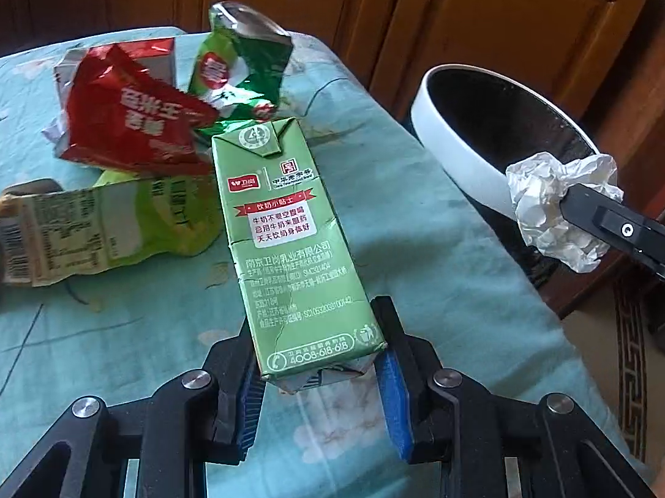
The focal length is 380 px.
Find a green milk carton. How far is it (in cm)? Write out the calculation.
Pixel: (291, 246)
Edge pixels: (235, 267), (340, 227)
Size in the image = sqrt((340 - 235)^2 + (267 - 227)^2) = 112 px
True size: about 3.1 cm
Distance from the camera = focal length * true size / size in the image = 380 * 3.1 / 112 = 10.5 cm
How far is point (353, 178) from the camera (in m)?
0.240
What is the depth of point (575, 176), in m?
0.166
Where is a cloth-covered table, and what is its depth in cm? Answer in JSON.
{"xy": [70, 344], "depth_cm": 14.1}
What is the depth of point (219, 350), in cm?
9.2
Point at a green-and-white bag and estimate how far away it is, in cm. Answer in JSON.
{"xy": [101, 227], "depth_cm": 16.6}
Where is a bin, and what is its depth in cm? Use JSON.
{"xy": [463, 155], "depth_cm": 25.3}
